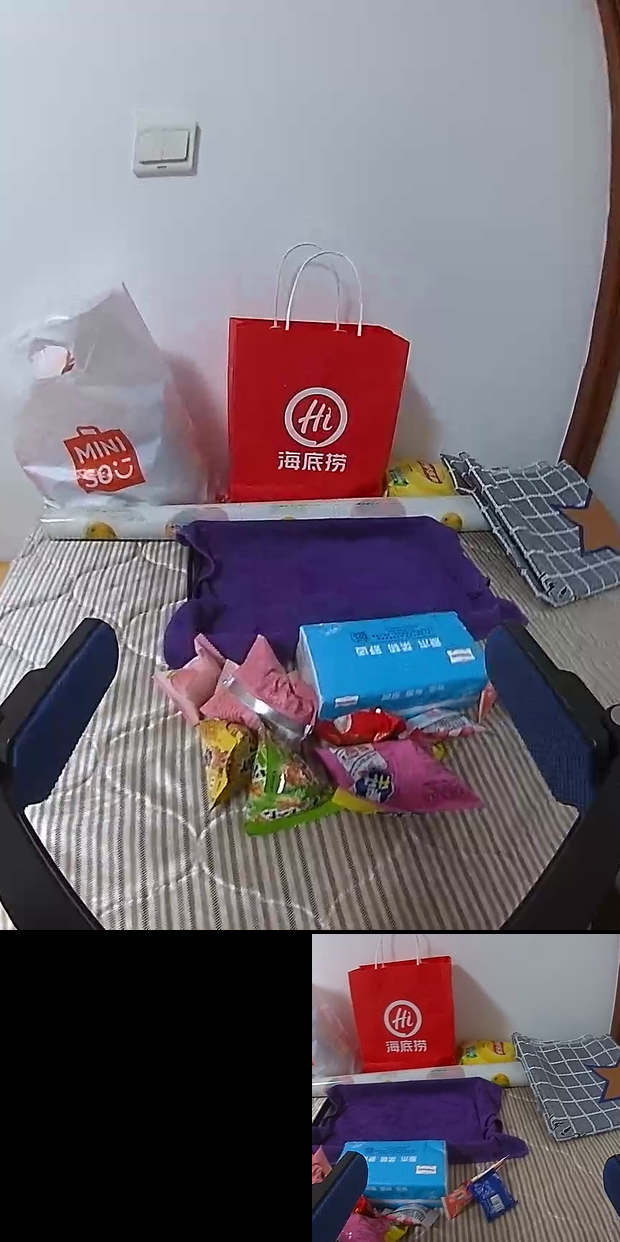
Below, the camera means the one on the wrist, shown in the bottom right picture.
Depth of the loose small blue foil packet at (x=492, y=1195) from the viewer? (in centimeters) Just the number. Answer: 34.6
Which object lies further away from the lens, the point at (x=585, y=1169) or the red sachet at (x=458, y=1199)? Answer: point at (x=585, y=1169)
